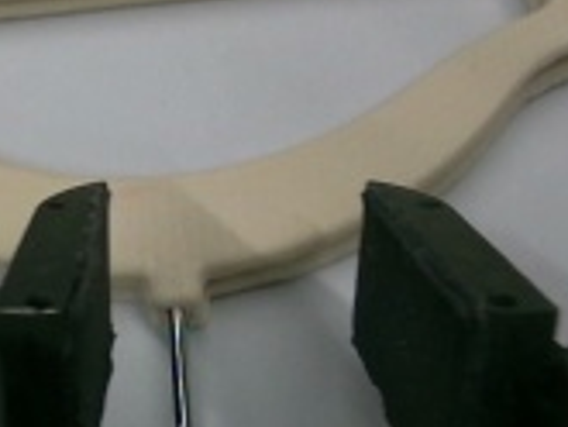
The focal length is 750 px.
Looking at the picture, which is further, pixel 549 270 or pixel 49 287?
pixel 549 270

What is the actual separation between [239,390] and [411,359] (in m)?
0.039

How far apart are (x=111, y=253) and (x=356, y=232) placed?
0.040 metres

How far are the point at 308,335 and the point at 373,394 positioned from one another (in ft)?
0.043

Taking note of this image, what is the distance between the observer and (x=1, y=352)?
68 millimetres

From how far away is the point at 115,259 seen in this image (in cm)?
12.1

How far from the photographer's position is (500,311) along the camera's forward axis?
72mm

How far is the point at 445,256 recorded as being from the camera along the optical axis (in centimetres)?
8.2

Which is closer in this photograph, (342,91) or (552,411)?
(552,411)

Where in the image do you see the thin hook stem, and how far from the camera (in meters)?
[180,404], 0.115 meters

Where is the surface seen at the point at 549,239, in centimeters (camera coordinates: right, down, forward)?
(4.2, 0.4, 13.0)

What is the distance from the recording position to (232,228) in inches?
4.91

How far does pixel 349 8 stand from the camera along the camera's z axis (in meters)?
0.152

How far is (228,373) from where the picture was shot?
0.118 m

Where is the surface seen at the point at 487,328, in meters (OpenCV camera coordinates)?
(0.018, 0.011, 0.072)

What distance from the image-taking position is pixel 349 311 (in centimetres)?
12.3

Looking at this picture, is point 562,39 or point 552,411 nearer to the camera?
point 552,411
